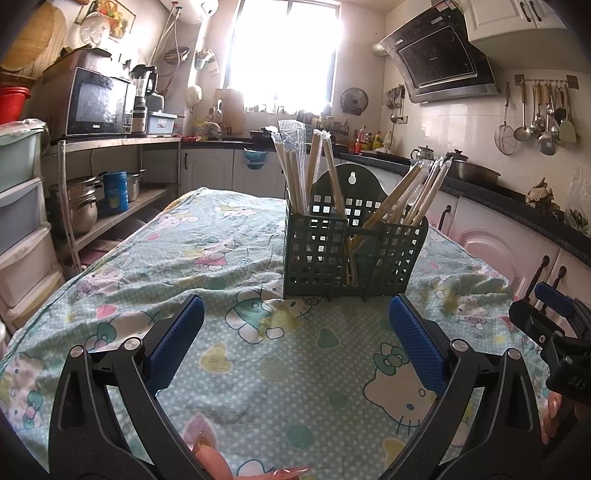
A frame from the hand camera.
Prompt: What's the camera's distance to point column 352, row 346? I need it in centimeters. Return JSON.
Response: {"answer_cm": 20.5}

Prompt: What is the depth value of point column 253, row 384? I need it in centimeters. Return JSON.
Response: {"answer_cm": 15.5}

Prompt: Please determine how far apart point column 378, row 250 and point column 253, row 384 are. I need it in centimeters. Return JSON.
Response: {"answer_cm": 20.1}

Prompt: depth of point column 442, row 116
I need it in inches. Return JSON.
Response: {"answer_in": 46.6}

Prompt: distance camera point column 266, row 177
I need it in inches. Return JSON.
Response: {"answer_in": 66.1}

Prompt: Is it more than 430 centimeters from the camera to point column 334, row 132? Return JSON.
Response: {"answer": false}

